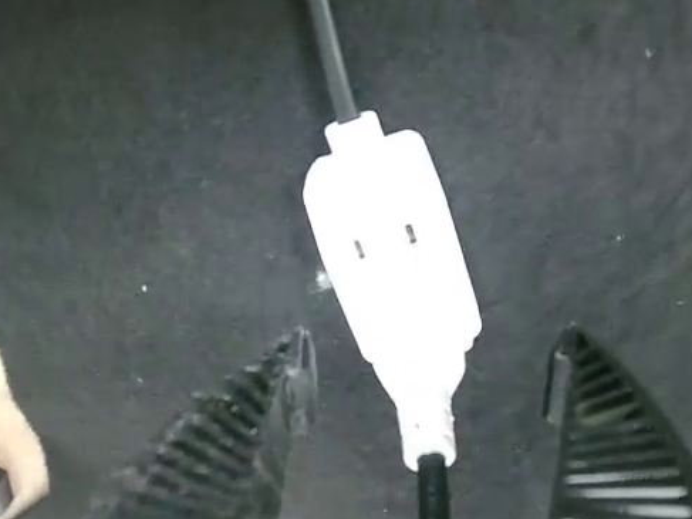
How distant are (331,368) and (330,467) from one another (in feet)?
0.119

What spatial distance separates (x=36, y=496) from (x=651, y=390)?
7.27 inches

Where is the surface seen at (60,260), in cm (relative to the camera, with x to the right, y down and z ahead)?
(-7.1, 0.0, 16.4)

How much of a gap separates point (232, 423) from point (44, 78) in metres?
0.092

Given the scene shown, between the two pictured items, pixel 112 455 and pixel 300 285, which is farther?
pixel 112 455

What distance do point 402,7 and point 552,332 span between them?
0.300 ft

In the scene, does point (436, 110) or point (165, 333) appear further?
point (165, 333)

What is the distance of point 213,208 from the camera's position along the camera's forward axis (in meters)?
0.157

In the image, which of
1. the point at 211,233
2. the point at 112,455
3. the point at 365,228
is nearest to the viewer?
the point at 365,228

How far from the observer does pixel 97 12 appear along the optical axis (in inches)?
5.44

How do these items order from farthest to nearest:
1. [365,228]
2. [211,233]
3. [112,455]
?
[112,455], [211,233], [365,228]

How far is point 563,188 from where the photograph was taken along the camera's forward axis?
154 millimetres

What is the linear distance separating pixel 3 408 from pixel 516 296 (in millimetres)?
145

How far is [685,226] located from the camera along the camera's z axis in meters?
0.157

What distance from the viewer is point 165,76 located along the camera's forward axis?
0.471ft

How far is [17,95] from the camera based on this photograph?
14.6 centimetres

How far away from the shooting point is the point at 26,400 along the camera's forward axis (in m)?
0.183

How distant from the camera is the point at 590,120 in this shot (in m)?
0.146

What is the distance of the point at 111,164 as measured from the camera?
153mm

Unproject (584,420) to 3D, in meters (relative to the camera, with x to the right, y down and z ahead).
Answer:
(0.038, 0.025, 0.101)

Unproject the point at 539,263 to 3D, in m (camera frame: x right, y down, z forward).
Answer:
(0.049, 0.001, 0.163)

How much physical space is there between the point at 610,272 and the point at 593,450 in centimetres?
8.0
